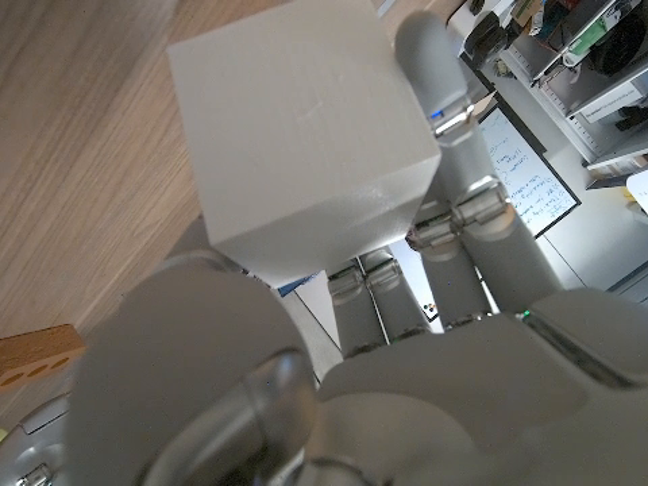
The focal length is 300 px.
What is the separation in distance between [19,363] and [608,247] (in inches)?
115.09

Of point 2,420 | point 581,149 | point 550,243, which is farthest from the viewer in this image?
point 550,243

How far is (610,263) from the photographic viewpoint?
2.050 metres

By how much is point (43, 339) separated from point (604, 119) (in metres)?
2.670

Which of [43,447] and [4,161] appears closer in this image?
[4,161]

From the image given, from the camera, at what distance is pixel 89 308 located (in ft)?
1.459

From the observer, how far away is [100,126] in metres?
0.242

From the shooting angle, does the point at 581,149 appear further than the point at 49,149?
Yes

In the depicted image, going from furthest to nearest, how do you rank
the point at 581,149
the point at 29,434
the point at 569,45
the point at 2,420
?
1. the point at 581,149
2. the point at 569,45
3. the point at 2,420
4. the point at 29,434

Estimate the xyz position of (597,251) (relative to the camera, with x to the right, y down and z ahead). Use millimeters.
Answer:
(1969, 60, 2067)

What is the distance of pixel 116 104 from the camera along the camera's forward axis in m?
0.239

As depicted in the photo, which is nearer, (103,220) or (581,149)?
(103,220)

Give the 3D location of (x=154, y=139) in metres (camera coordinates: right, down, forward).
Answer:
(-0.157, -0.088, 0.290)

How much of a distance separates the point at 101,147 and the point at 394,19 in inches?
15.32

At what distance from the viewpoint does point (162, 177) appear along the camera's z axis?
1.107 ft

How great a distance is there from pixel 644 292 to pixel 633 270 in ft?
0.874

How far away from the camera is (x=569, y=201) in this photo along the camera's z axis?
1869mm

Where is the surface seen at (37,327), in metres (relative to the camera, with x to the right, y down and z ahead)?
(-0.360, 0.099, 0.388)

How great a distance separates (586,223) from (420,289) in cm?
126.0

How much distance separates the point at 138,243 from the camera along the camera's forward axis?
0.404 meters

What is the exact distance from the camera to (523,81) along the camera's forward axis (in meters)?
1.919

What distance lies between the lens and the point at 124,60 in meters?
0.218

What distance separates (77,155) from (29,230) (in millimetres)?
82
